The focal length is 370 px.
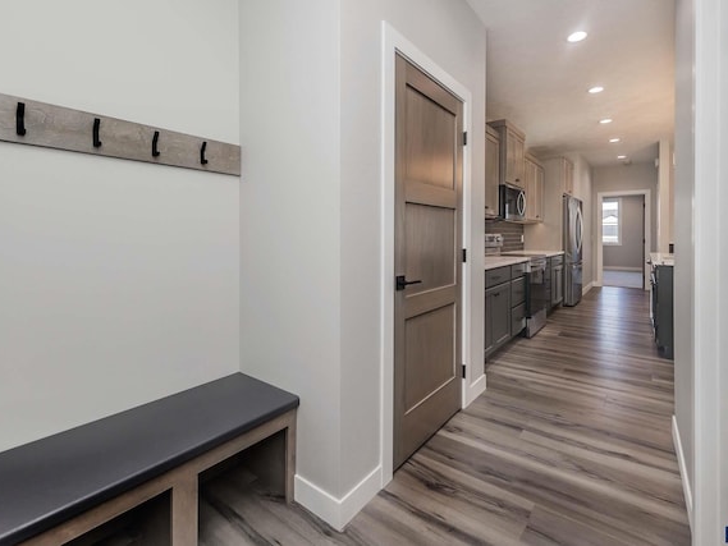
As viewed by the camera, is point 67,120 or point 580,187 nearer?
point 67,120

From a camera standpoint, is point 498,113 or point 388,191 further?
point 498,113

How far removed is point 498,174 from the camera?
4.03 m

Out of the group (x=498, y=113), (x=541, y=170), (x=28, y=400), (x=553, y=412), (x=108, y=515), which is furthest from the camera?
(x=541, y=170)

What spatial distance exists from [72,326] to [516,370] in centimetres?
300

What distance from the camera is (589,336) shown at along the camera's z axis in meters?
4.05

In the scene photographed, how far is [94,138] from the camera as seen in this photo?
137 cm

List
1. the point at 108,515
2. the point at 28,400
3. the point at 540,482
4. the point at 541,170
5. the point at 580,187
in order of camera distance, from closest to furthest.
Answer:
the point at 108,515, the point at 28,400, the point at 540,482, the point at 541,170, the point at 580,187

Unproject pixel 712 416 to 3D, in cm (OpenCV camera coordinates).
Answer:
(116, 48, 120)

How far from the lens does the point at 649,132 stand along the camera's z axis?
5170 millimetres

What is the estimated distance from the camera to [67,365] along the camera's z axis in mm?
1341

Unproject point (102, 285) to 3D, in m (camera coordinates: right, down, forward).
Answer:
(-0.99, 0.05, 1.42)

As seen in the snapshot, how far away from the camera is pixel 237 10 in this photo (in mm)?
1807

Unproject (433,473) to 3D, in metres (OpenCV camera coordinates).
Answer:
(0.33, 0.96, 1.75)

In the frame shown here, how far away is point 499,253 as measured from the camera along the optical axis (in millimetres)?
4888

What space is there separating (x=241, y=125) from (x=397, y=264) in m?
1.03

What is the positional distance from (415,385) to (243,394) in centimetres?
84

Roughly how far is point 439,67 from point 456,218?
2.74 feet

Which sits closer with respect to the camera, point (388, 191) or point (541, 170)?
point (388, 191)

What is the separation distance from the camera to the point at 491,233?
16.3ft

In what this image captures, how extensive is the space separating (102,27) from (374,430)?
6.29ft

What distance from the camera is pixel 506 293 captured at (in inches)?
136

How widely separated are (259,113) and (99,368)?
1261 millimetres
